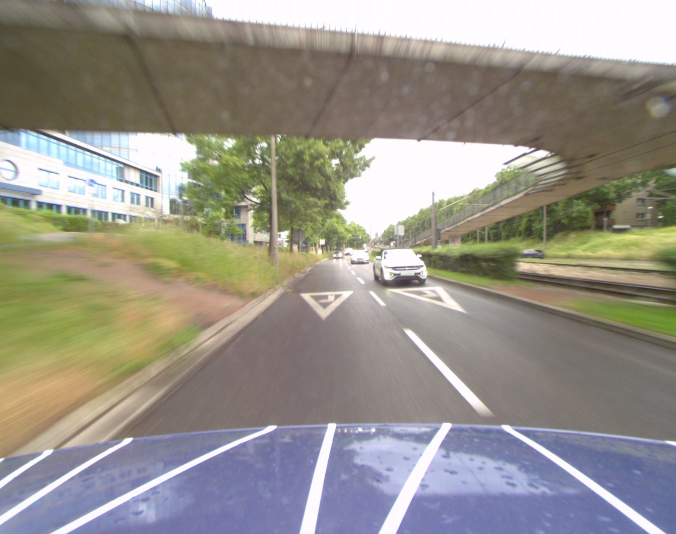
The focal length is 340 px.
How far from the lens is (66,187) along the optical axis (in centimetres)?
3852

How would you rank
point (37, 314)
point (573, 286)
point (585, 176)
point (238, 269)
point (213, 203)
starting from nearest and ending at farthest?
point (37, 314)
point (238, 269)
point (573, 286)
point (213, 203)
point (585, 176)

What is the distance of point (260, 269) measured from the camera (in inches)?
504

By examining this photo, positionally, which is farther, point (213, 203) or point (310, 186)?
point (310, 186)

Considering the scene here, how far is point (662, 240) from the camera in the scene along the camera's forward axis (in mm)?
35648

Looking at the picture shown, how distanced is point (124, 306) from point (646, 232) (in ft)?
198

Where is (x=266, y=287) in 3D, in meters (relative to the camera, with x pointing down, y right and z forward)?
(0.69, -2.48, 11.66)

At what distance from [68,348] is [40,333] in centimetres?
42

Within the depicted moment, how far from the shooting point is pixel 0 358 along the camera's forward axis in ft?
11.4

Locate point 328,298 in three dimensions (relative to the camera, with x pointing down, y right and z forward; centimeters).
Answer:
(108, -34, 1165)

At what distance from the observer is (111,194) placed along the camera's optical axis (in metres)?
46.0

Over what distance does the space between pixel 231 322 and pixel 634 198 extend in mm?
81312

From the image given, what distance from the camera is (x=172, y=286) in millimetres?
8604

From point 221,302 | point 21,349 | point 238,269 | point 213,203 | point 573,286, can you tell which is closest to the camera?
point 21,349

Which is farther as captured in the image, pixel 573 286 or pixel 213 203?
pixel 213 203

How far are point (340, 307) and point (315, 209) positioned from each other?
17.9 metres

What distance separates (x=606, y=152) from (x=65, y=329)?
17847 mm

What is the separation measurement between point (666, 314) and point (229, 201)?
15.4 meters

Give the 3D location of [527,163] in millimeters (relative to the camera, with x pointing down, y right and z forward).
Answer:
(-4207, 7683, 13774)

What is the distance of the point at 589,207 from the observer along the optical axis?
4951 centimetres

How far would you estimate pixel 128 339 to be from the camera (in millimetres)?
4671

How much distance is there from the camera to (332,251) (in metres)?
76.7

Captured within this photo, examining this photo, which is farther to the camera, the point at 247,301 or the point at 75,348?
the point at 247,301
